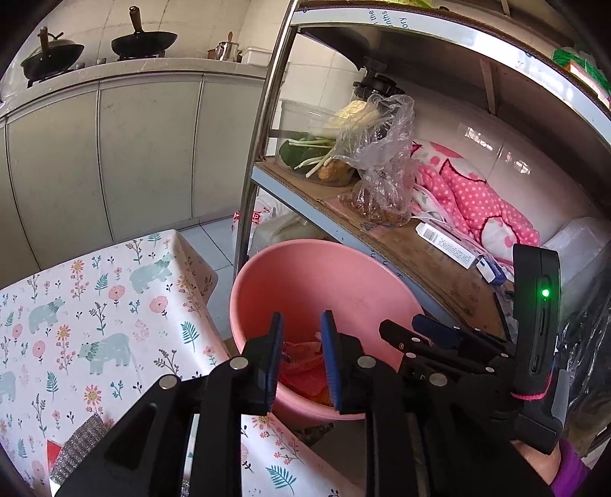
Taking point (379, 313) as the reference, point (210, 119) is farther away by 44 cm.
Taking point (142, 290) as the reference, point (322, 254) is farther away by 10 cm.
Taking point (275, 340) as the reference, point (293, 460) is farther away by 4 cm.
